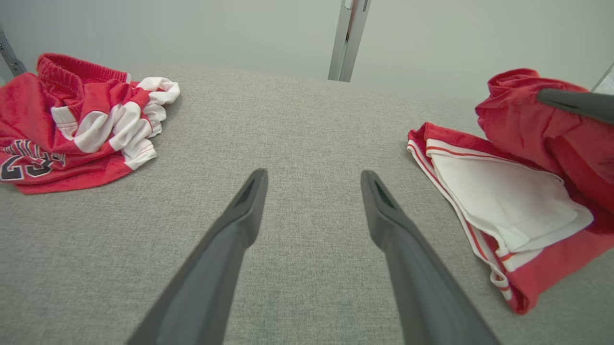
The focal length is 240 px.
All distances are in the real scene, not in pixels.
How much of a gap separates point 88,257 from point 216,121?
0.584 feet

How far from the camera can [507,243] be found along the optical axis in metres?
0.183

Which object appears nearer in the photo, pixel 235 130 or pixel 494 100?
pixel 494 100

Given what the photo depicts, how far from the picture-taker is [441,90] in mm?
813

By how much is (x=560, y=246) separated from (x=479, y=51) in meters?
0.767

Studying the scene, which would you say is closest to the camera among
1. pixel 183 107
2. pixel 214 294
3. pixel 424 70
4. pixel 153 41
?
pixel 214 294

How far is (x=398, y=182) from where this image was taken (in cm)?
24.5

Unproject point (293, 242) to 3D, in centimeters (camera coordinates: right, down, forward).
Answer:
(-1.0, 6.2, 18.7)

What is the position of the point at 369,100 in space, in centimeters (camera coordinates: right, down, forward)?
(10.6, -10.9, 39.5)

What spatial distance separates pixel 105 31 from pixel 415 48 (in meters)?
0.926

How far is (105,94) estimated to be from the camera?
0.211 meters

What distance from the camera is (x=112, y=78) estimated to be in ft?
0.851

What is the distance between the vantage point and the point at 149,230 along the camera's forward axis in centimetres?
17.7

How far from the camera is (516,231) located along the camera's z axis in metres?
0.189

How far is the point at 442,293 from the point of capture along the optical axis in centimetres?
5.6

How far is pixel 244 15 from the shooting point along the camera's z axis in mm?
646

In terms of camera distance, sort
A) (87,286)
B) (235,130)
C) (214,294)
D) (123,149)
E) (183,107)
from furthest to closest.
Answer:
(183,107) → (235,130) → (123,149) → (87,286) → (214,294)

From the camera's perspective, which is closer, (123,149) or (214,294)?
(214,294)

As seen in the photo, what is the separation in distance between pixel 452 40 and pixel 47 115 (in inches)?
36.33

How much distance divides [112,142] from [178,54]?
2.070ft

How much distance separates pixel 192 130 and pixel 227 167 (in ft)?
0.251

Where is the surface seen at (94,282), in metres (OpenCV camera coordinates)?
(-0.142, 0.079, 0.149)

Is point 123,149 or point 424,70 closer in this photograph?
point 123,149
